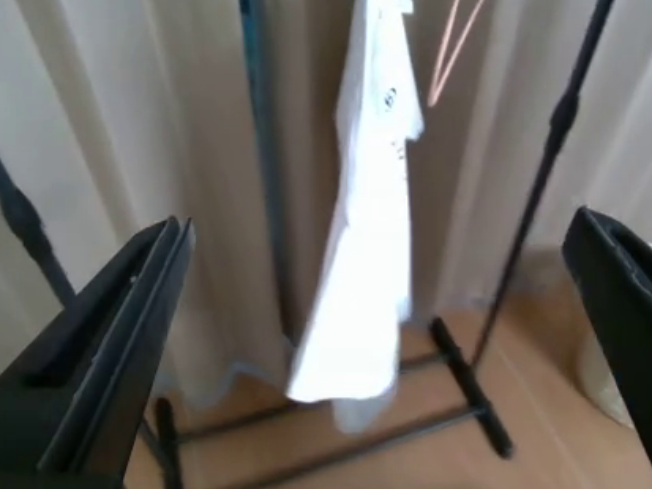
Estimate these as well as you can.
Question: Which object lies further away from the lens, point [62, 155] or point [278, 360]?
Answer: Point [278, 360].

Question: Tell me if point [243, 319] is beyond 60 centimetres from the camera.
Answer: Yes.

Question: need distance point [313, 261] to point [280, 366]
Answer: 39.4 centimetres.

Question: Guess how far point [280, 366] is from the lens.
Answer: 131.9 centimetres.

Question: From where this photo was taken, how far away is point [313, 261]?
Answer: 105.5 centimetres.

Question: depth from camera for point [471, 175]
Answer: 106.2 centimetres.

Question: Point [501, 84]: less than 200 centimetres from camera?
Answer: Yes.

